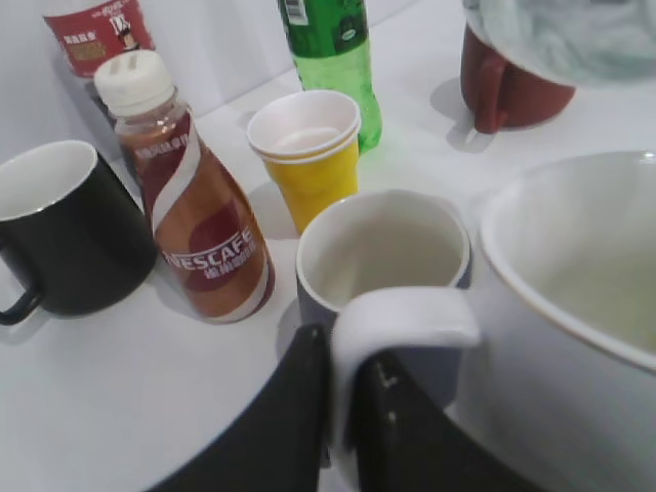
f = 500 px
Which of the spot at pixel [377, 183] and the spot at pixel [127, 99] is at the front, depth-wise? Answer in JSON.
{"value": "spot at pixel [127, 99]"}

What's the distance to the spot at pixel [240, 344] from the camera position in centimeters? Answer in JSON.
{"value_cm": 29.8}

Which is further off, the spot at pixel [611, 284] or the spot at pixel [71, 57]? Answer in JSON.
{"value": "spot at pixel [71, 57]"}

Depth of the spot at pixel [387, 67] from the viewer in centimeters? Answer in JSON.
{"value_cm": 52.8}

